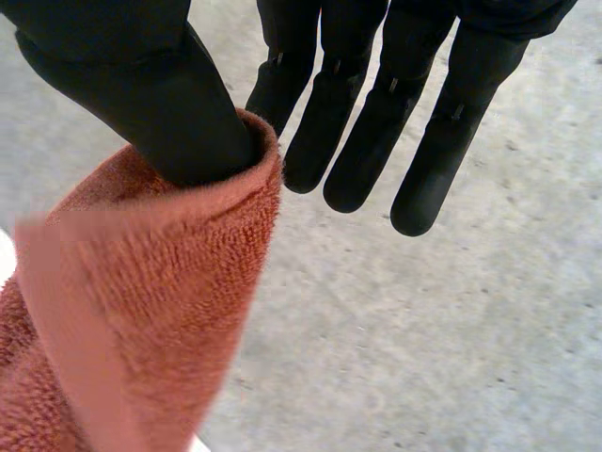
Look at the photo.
The spot at (x=252, y=66) is how far from the camera in inches? Answer in JSON.
Answer:
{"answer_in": 23.4}
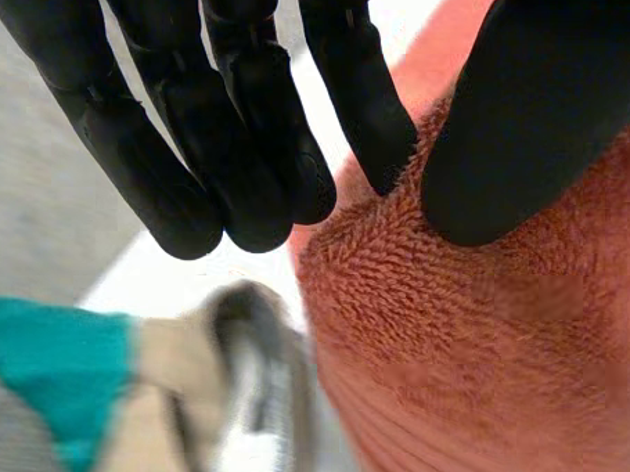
The spot at (x=223, y=389) is how far from the camera in inches? Answer in JSON.
Answer:
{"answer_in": 10.9}
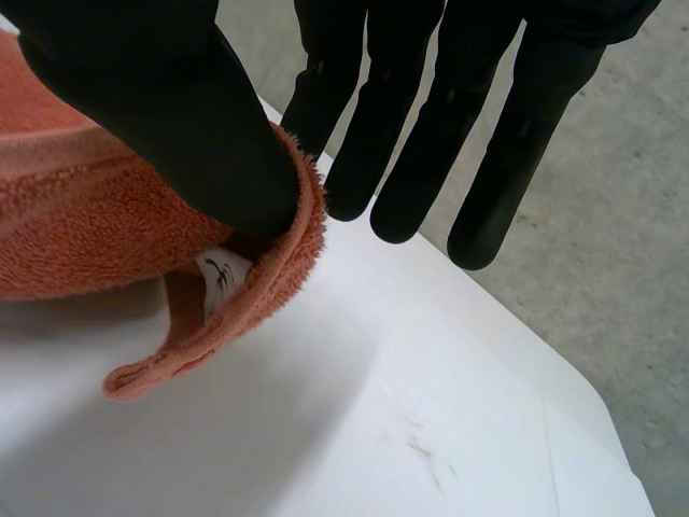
The spot at (x=368, y=242) is how far from the camera in inches? Answer in JSON.
Answer:
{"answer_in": 18.4}
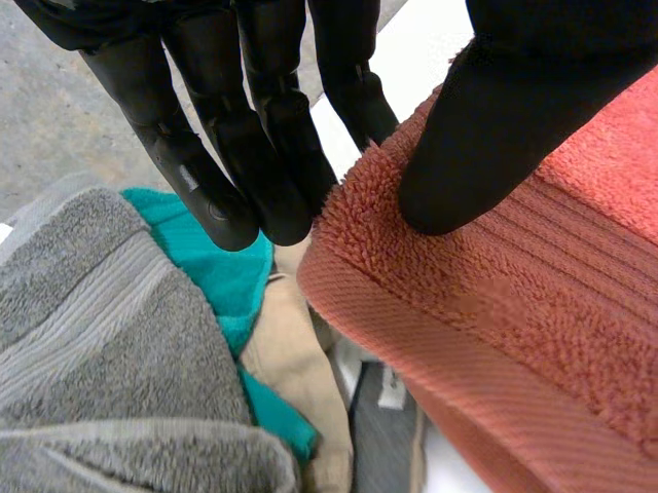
The spot at (x=324, y=428) is how far from the camera in inches? Answer in JSON.
Answer:
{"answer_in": 7.3}
